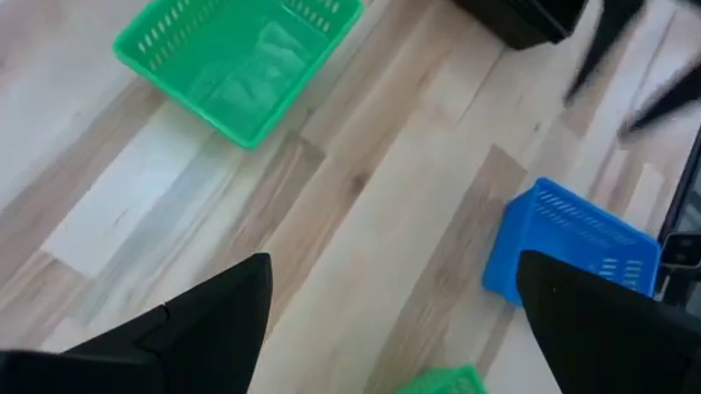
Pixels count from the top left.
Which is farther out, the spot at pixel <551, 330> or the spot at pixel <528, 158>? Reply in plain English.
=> Between the spot at pixel <528, 158> and the spot at pixel <551, 330>, the one that lies farther from the camera is the spot at pixel <528, 158>.
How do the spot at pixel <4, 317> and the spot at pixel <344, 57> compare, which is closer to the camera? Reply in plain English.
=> Measured from the camera, the closer of the spot at pixel <4, 317> and the spot at pixel <344, 57> is the spot at pixel <4, 317>.
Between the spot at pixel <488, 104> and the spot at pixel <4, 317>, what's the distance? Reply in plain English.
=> A string stretched from the spot at pixel <488, 104> to the spot at pixel <4, 317> would measure 44.8 cm.
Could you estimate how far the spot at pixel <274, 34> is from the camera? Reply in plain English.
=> Measured from the camera, the spot at pixel <274, 34> is 36.4 cm away.
